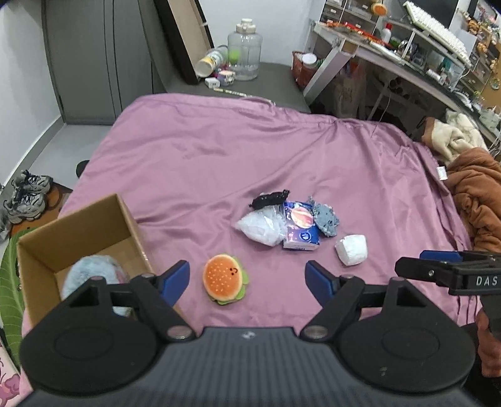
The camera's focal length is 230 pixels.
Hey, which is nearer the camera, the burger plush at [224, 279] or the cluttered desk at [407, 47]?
The burger plush, I think.

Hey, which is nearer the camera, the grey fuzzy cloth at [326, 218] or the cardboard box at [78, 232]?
The cardboard box, I think.

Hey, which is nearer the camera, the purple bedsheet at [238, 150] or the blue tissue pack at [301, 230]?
The blue tissue pack, I think.

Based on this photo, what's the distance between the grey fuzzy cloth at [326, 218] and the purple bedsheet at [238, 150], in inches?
Close to 8.3 inches.

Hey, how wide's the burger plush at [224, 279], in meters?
0.054 meters or so.

